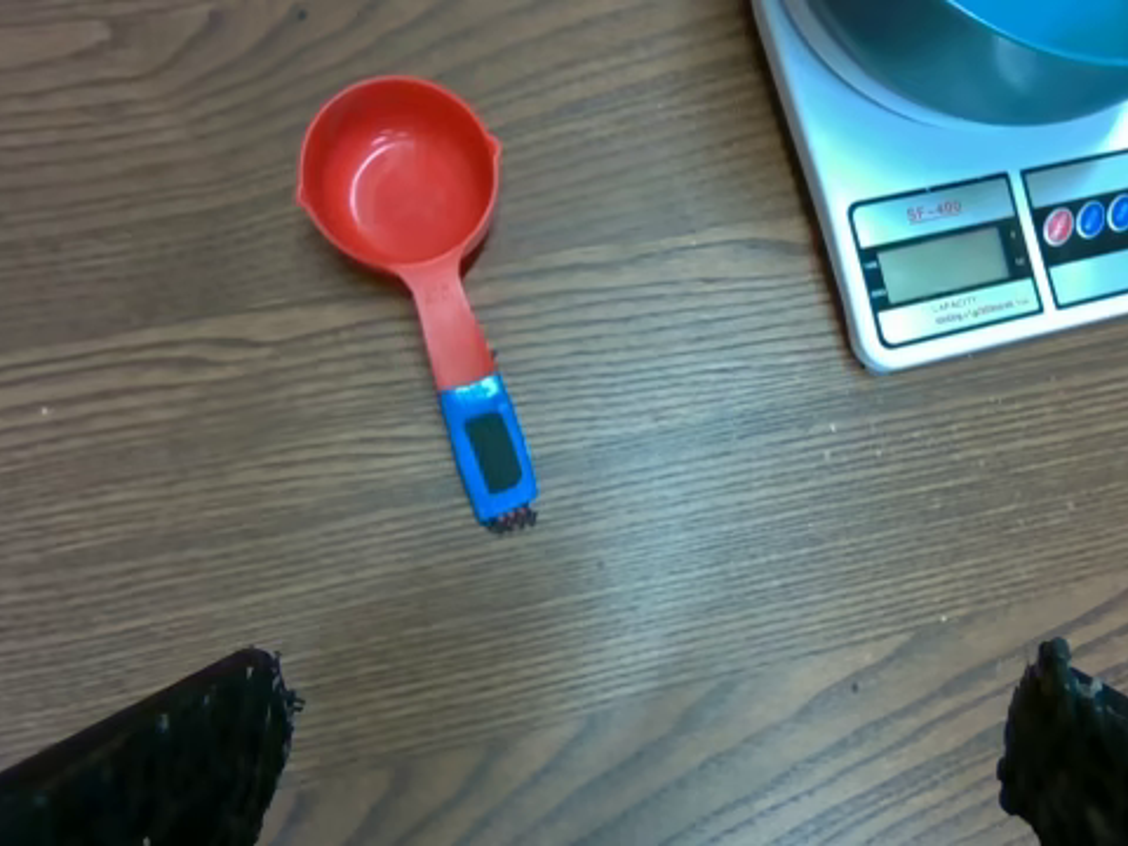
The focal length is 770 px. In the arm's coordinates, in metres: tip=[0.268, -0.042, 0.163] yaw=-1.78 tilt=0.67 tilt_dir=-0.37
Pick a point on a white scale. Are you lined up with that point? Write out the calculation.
White scale: pixel (1016, 231)
Going straight down, the gripper lands at: (593, 623)
Offset right in the picture ≈ 0.156 m
Offset up in the picture ≈ 0.146 m
Picture right, in the arm's axes = (cos(yaw), sin(yaw)) = (cos(-1.78), sin(-1.78)) = (-0.208, -0.978)
Picture up, in the arm's axes = (-sin(yaw), cos(yaw)) = (0.978, -0.208)
Move = offset right × picture right + offset up × picture up = 0.156 × (-0.208, -0.978) + 0.146 × (0.978, -0.208) = (0.110, -0.183) m
Target = tip + move = (0.268, -0.042) + (0.110, -0.183) = (0.378, -0.225) m
Length of the move = √(0.110² + (-0.183)²) = 0.214 m
Lined up (within 0.02 m)? 0.214 ≥ 0.02, so no
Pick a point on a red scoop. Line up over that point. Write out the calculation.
Red scoop: pixel (400, 144)
Going straight down, the gripper lands at: (593, 623)
Offset right in the picture ≈ -0.074 m
Offset up in the picture ≈ 0.166 m
Picture right, in the arm's axes = (cos(yaw), sin(yaw)) = (cos(-1.78), sin(-1.78)) = (-0.208, -0.978)
Picture up, in the arm's axes = (-sin(yaw), cos(yaw)) = (0.978, -0.208)
Move = offset right × picture right + offset up × picture up = -0.074 × (-0.208, -0.978) + 0.166 × (0.978, -0.208) = (0.178, 0.038) m
Target = tip + move = (0.268, -0.042) + (0.178, 0.038) = (0.446, -0.004) m
Length of the move = √(0.178² + 0.038²) = 0.182 m
Lined up already (within 0.02 m)? 0.182 ≥ 0.02, so no
